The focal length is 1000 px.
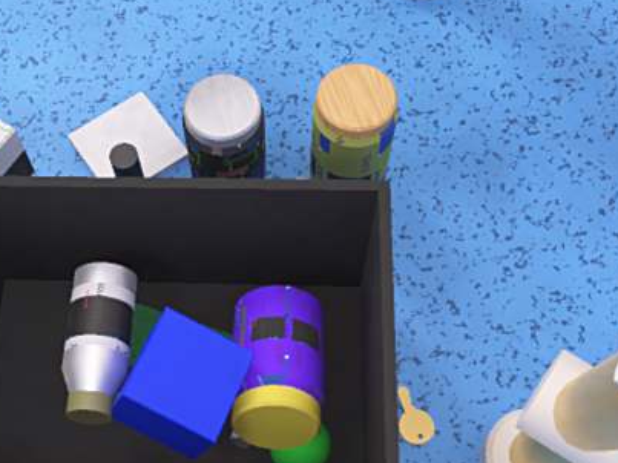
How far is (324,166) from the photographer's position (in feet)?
2.506

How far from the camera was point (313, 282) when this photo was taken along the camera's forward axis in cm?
78.5

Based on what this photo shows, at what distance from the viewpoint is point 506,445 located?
711mm

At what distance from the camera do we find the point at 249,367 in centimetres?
62.9

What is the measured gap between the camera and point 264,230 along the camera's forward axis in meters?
0.697

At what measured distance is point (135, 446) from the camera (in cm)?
73.4

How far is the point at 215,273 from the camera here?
770 millimetres

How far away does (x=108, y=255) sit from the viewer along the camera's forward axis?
0.739 metres

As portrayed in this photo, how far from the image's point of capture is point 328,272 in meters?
0.764
